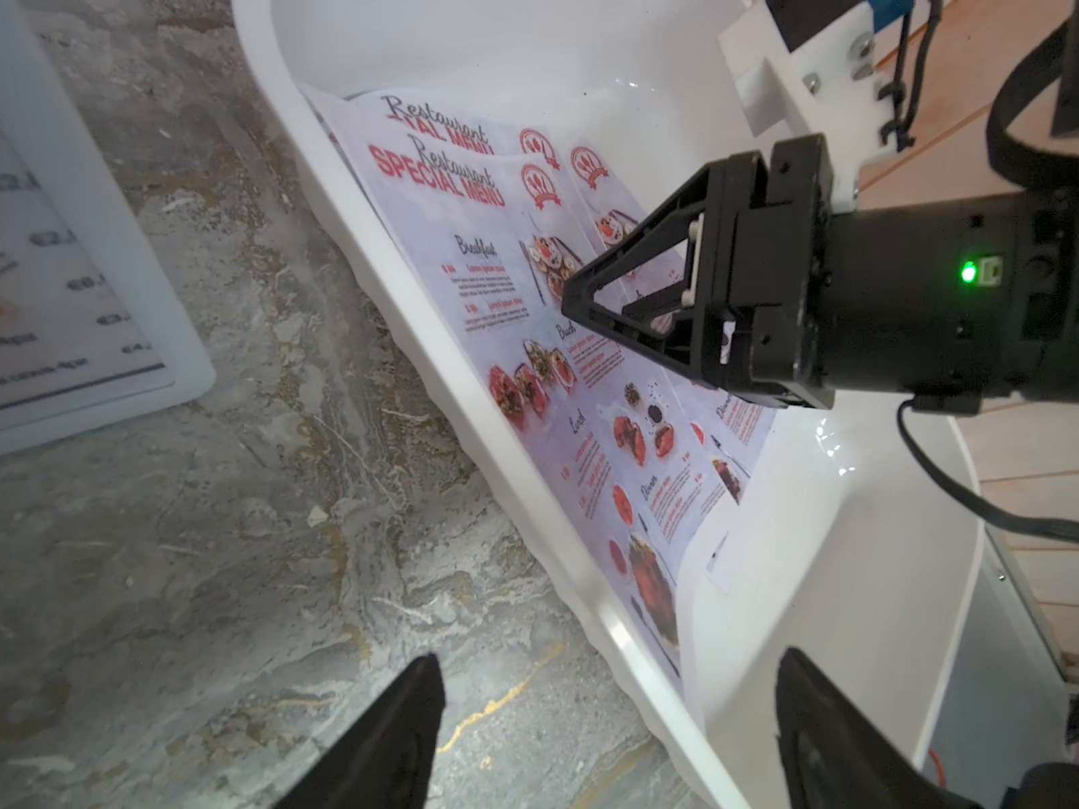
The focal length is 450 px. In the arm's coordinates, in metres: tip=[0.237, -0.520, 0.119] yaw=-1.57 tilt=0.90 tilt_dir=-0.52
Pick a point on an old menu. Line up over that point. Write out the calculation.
Old menu: pixel (473, 192)
Going straight down, the gripper lands at: (470, 614)
Offset right in the picture ≈ -0.018 m
Offset up in the picture ≈ 0.165 m
Picture right, in the arm's axes = (cos(yaw), sin(yaw)) = (cos(-1.57), sin(-1.57)) = (0.001, -1.000)
Picture up, in the arm's axes = (-sin(yaw), cos(yaw)) = (1.000, 0.001)
Move = offset right * picture right + offset up * picture up = -0.018 * (0.001, -1.000) + 0.165 * (1.000, 0.001) = (0.165, 0.018) m
New position = tip + move = (0.237, -0.520) + (0.165, 0.018) = (0.402, -0.502) m
Length of the move = sqrt(0.165^2 + 0.018^2) = 0.166 m
Already lined up (within 0.02 m)? 0.166 >= 0.02, so no
